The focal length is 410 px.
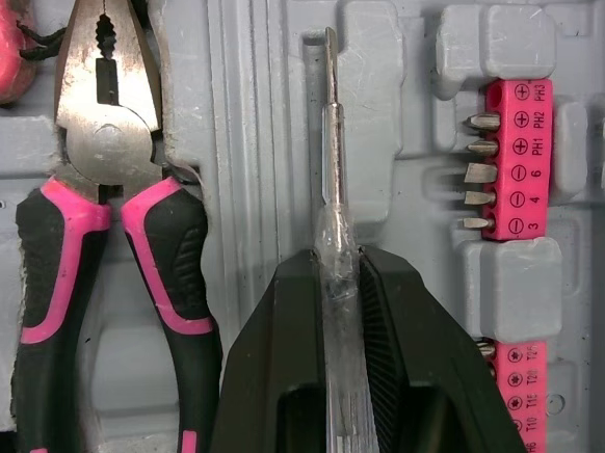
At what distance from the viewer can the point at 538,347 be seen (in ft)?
0.40

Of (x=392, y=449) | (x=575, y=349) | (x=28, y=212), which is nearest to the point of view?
(x=392, y=449)

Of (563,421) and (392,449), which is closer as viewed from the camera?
(392,449)

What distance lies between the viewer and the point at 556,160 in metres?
0.12

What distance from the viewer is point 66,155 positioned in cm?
11.2

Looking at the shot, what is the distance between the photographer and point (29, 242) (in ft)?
0.35

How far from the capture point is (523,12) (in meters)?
0.11

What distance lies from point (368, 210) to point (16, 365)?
106 millimetres

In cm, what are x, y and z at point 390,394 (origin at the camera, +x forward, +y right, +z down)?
(6.5, 1.4, 2.7)

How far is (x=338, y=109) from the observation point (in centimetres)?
10.7

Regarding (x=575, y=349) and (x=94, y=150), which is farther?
(x=575, y=349)

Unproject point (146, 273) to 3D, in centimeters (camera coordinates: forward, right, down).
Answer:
(10.9, -4.2, 1.3)

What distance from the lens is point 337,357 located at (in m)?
0.09

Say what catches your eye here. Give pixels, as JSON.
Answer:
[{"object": "clear-handled screwdriver", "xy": [331, 131]}]

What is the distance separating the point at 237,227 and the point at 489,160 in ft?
0.25

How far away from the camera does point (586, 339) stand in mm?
131

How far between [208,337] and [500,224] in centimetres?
8.9
